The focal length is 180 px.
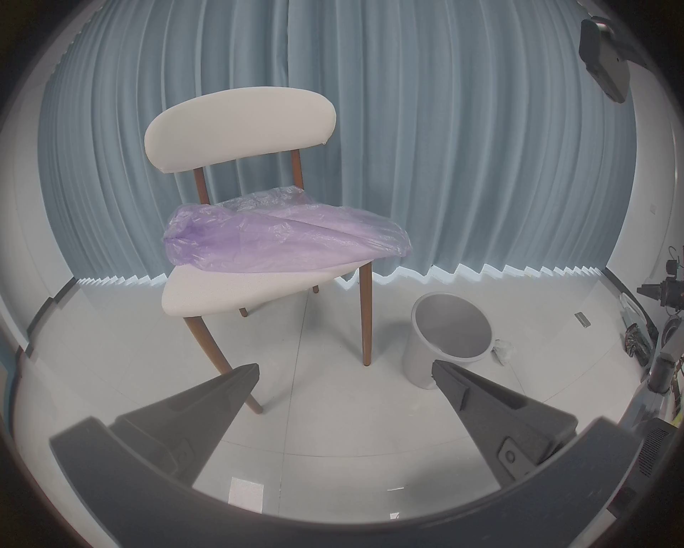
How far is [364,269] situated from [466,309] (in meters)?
0.356

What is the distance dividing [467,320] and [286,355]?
1.944ft

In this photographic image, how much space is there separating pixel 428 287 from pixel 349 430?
75.4 cm

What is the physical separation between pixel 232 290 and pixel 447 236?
91.1cm

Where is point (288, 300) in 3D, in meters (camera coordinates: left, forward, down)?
(0.245, 0.812, 0.120)

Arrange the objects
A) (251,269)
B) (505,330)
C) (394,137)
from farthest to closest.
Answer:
(505,330) > (394,137) > (251,269)

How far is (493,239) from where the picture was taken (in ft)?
2.562

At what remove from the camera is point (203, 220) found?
0.838 feet

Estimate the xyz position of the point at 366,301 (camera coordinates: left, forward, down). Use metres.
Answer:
(-0.053, 0.397, 0.059)

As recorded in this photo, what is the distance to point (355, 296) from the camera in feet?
2.750

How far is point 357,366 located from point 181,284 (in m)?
0.538

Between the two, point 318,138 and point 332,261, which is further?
point 318,138

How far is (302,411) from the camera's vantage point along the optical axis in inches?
17.46

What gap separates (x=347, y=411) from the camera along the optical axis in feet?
1.471

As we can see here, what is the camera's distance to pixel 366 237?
25.6cm

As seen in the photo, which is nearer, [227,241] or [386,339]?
[227,241]

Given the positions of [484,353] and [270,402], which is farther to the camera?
[270,402]

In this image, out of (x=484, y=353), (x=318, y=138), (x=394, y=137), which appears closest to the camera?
(x=484, y=353)

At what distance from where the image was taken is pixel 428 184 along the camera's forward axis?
2.190ft

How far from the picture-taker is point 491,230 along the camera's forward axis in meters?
0.745

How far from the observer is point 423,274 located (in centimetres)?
87.6

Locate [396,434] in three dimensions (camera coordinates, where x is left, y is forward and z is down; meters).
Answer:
(-0.147, 0.391, 0.435)

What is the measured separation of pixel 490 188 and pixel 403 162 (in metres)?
0.465
